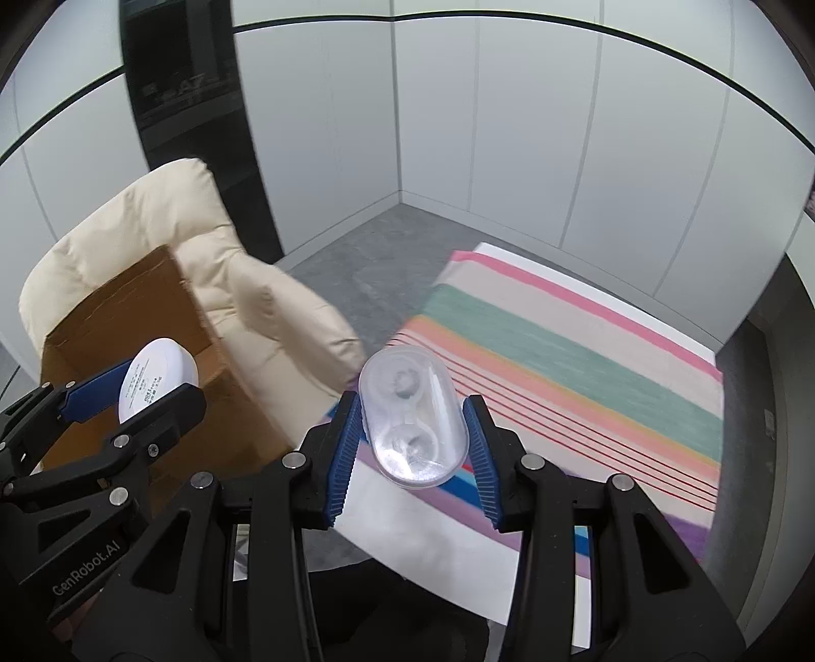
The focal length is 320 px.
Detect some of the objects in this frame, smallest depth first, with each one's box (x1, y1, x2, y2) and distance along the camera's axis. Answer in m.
striped tablecloth: [337, 244, 723, 647]; 0.383 m
cream cushioned chair: [19, 159, 365, 447]; 0.455 m

